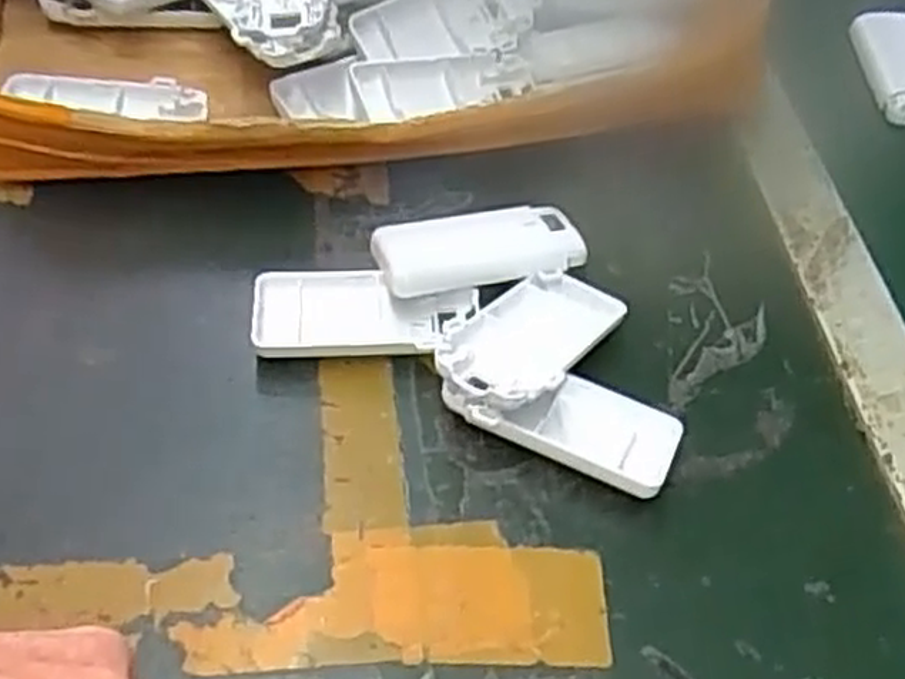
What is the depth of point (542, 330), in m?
0.423
